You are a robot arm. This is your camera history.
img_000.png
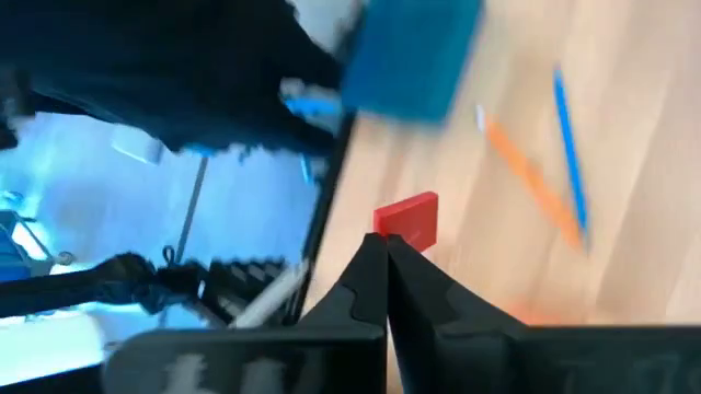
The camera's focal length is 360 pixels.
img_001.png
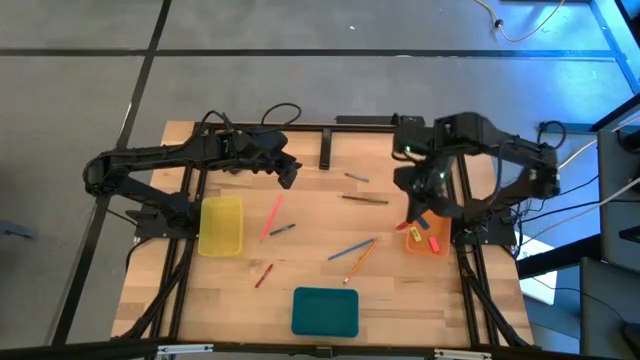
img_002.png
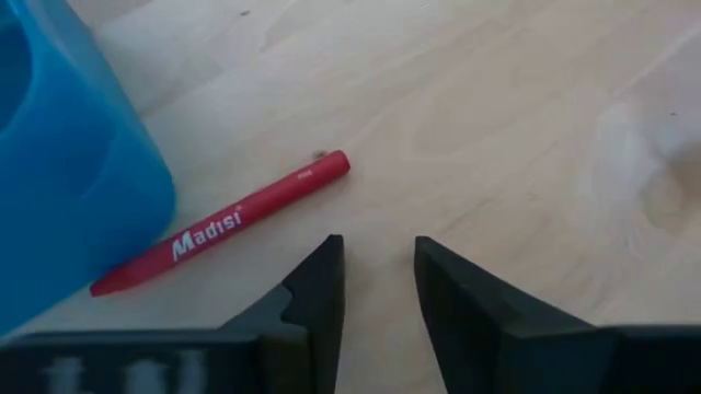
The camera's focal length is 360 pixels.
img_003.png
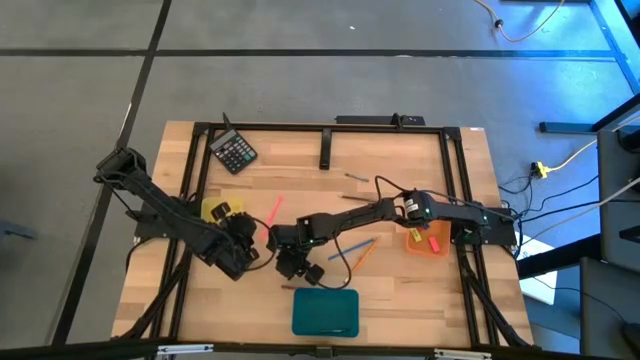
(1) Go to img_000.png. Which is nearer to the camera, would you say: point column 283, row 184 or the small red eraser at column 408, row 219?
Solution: the small red eraser at column 408, row 219
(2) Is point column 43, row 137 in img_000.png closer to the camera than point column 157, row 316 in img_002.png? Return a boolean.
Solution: false
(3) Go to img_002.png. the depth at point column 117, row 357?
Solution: 3.4 cm
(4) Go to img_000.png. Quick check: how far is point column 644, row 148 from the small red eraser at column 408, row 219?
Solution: 33.5 cm
